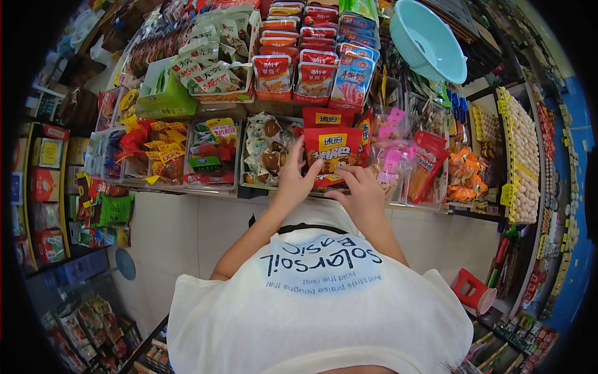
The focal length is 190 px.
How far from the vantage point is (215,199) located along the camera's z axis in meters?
1.367

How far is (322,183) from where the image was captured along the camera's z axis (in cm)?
43.2

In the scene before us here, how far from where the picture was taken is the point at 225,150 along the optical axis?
1.526 ft

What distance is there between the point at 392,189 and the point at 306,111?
0.296 m

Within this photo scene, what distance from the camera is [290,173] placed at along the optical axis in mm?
363

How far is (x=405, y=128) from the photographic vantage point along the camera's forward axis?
472 mm

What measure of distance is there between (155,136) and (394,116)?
28.40 inches

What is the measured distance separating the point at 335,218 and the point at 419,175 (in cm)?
30.3

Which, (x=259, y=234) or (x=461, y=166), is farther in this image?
(x=461, y=166)

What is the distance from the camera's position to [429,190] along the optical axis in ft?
1.906

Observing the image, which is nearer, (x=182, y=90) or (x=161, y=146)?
(x=182, y=90)

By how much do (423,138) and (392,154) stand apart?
14.2 centimetres

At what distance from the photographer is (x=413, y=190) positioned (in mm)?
541

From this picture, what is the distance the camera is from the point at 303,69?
288mm

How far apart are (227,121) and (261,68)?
181 millimetres

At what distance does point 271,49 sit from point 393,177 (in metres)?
0.402

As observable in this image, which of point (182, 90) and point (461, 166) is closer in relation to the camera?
point (182, 90)

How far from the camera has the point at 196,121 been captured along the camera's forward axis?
0.447 metres

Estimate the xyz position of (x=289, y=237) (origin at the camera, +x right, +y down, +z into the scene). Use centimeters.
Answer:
(-3.1, 8.0, 35.4)

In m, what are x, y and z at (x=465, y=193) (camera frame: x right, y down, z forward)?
(0.478, -0.004, 0.433)

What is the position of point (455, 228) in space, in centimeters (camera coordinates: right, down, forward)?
(165.2, 36.6, 162.6)
